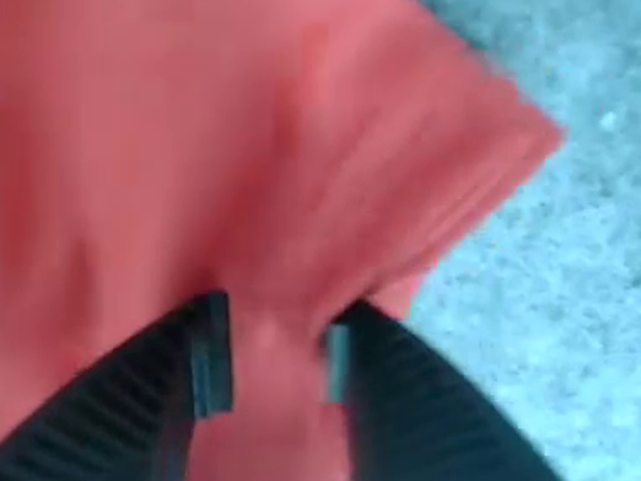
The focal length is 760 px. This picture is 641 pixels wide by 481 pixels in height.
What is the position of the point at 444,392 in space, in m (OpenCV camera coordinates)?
(0.016, 0.020, 0.104)

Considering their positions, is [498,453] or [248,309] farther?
[248,309]

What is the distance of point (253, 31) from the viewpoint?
3.80 inches

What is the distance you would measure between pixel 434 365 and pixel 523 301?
0.031 m

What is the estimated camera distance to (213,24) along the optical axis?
95 millimetres

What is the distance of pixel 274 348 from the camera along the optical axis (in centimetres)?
12.2

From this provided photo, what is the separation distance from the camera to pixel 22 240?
10.6 centimetres

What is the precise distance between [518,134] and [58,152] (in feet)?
0.206

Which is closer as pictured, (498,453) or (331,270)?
(498,453)

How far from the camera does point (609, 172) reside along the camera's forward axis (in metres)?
0.120

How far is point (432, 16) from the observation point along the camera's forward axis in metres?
0.100

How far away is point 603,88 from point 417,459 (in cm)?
5.9

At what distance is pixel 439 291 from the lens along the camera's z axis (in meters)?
0.130

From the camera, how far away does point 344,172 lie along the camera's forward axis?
4.23 inches

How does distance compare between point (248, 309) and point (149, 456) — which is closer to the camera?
point (149, 456)

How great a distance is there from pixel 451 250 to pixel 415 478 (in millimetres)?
45

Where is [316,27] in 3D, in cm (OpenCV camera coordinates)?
(-0.1, -2.8, 9.7)

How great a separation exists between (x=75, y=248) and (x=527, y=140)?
0.215 feet

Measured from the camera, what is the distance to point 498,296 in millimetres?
132

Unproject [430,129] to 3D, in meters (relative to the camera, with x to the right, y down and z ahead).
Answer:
(0.015, -0.015, 0.104)
